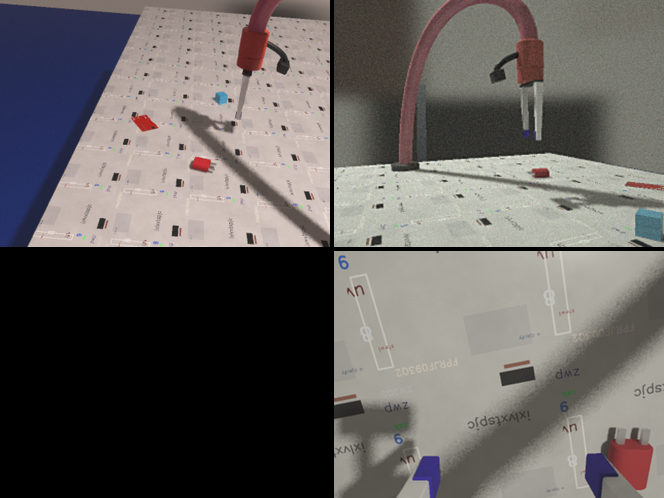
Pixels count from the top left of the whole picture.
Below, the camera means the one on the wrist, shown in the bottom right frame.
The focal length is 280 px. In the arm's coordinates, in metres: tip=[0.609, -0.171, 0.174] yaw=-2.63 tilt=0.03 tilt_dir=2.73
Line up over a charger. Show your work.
Charger: at (632, 457)
Spot straight below the gripper: (501, 392)
Offset right in the picture ≈ 0.113 m
Offset up in the picture ≈ -0.054 m
Picture right, in the arm's axes = (cos(yaw), sin(yaw)) = (cos(-2.63), sin(-2.63)) = (-0.872, -0.490)
Picture up, in the arm's axes = (-sin(yaw), cos(yaw)) = (0.490, -0.872)
Move = offset right × picture right + offset up × picture up = 0.113 × (-0.872, -0.490) + (-0.054) × (0.490, -0.872) = (-0.125, -0.008) m
Goal = tip + move = (0.609, -0.171) + (-0.125, -0.008) = (0.484, -0.179) m
Length of the move = √((-0.125)² + (-0.008)²) = 0.125 m
Lined up already (within 0.02 m)? 0.125 ≥ 0.02, so no
